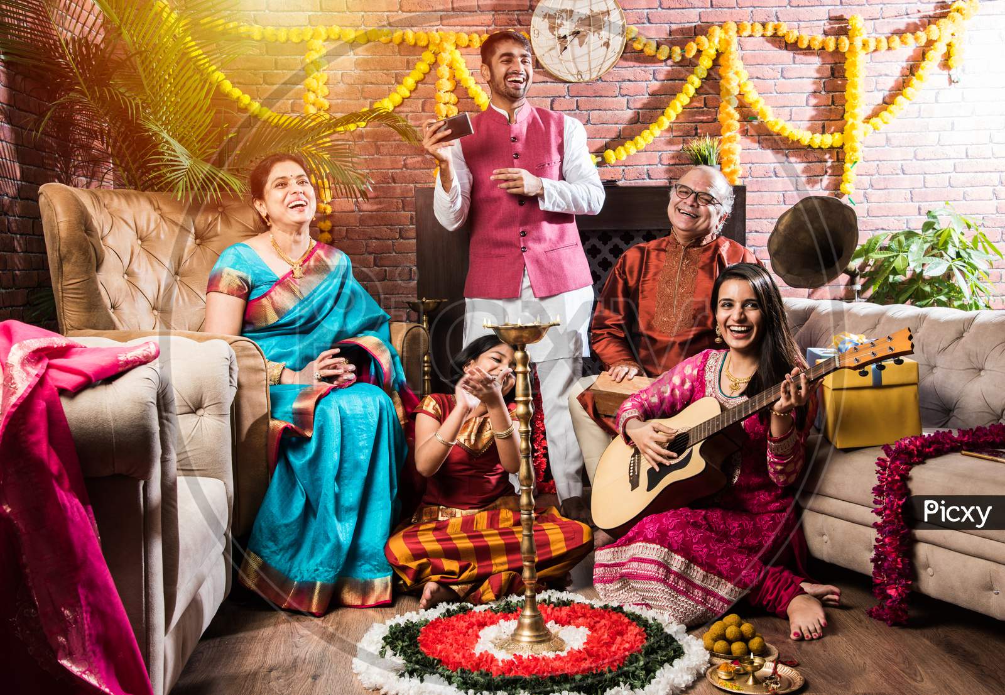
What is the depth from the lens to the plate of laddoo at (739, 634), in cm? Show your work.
Edge pixels: (702, 645), (775, 647)
Physical size across the view ≈ 16.9 cm
Apparent size = √((775 - 702)² + (647 - 645)²) = 73 px
Focal length ≈ 820 px
Depth = focal length · physical size / apparent size = 820 · 16.9 / 73 = 189.8 cm
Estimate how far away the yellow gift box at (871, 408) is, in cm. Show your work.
Edge pixels: (822, 403), (919, 403)
Physical size across the view ≈ 28.0 cm
Apparent size = 919 - 822 = 97 px
Depth = focal length · physical size / apparent size = 820 · 28.0 / 97 = 236.7 cm
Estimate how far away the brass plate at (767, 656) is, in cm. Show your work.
Edge pixels: (710, 655), (779, 652)
Physical size across the view ≈ 16.2 cm
Apparent size = √((779 - 710)² + (655 - 652)²) = 69 px
Depth = focal length · physical size / apparent size = 820 · 16.2 / 69 = 192.5 cm
